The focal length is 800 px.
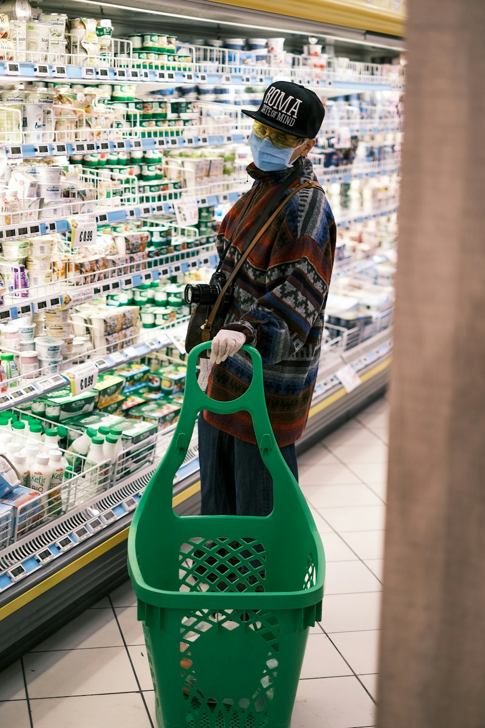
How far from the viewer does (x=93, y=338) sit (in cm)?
339

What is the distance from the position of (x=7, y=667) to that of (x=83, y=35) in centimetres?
225

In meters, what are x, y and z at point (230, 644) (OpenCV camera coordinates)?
(-0.03, 0.72, 2.08)

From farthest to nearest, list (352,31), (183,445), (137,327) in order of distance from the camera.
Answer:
(352,31), (137,327), (183,445)

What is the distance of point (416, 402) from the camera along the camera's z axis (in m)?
0.69

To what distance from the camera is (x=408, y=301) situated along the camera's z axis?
2.21 feet

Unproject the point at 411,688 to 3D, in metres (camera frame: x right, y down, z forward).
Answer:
(0.16, 0.30, 0.74)

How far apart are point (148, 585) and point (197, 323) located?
0.81 metres

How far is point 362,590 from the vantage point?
3.20m

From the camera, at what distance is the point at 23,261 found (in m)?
3.04

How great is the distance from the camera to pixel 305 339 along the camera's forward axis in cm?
238

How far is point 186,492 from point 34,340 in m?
0.92

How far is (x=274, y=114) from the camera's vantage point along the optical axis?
7.76 feet

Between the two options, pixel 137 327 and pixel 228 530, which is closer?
pixel 228 530

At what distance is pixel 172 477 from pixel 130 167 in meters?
1.78

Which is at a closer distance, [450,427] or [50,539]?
[450,427]

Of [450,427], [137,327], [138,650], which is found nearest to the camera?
[450,427]

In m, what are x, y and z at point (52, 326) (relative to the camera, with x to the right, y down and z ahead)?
(-0.75, -0.15, 3.14)

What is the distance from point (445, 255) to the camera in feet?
2.14

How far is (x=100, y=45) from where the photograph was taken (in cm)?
306

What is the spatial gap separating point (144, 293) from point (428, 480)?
3.19m

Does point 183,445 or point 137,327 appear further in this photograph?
point 137,327

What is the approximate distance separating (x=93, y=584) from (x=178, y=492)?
0.59 meters
